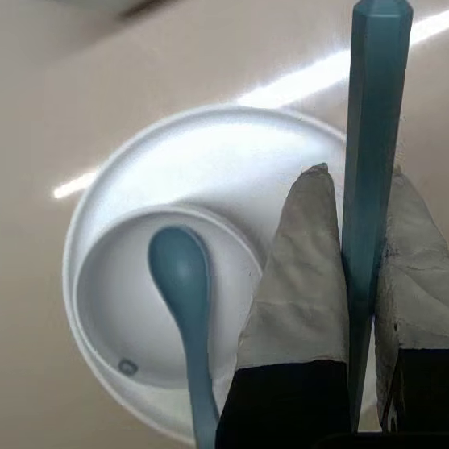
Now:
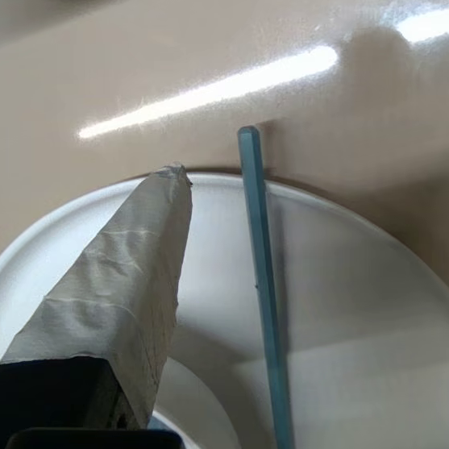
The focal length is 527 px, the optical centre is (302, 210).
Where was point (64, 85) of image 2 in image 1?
[130, 80]
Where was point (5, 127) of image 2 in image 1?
[94, 110]
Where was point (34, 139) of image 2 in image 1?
[112, 114]
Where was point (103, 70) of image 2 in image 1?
[153, 69]
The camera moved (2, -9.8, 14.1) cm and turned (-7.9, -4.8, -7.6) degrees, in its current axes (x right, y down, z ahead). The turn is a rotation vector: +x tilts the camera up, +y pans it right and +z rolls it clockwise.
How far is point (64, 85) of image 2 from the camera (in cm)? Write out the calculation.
Match in image 1: (130, 80)
Lens distortion: small
With the camera's turn undone = (130, 80) rotated by (7.9, 4.8, 7.6) degrees = (195, -16)
Disparity in x = 195 − 64 = 131 px
Pixels from centre = 195 − 302 = -107 px
Depth = (focal length × move right − pixels from centre × move ahead) / disparity = (527 × 2 − (-107) × 14.1) / 131 = (1054 − (-1508.7)) / 131 = 2562.7 / 131 = 19.6 cm
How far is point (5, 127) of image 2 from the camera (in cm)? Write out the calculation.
Match in image 1: (94, 110)
Lens distortion: small
With the camera's turn undone = (94, 110) rotated by (7.9, 4.8, 7.6) degrees = (156, 12)
Disparity in x = 156 − 5 = 151 px
Pixels from centre = 156 − 302 = -146 px
Depth = (focal length × move right − pixels from centre × move ahead) / disparity = (527 × 2 − (-146) × 14.1) / 151 = (1054 − (-2058.6)) / 151 = 3112.6 / 151 = 20.6 cm
